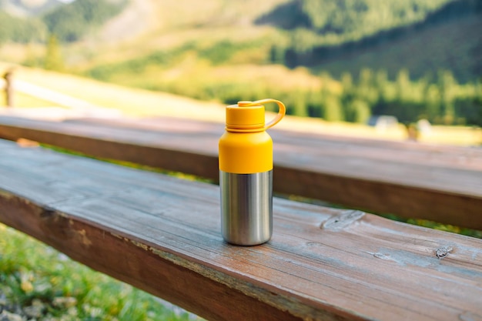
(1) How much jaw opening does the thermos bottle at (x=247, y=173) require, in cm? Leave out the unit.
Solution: 7.2
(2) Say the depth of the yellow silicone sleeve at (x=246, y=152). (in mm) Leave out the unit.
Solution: 994
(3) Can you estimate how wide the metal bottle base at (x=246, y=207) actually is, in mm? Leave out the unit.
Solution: 70
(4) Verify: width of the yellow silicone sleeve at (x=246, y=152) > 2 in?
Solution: Yes.
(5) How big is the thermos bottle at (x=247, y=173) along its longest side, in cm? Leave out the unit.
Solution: 19.4
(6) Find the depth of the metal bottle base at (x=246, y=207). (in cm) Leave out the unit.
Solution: 101.1
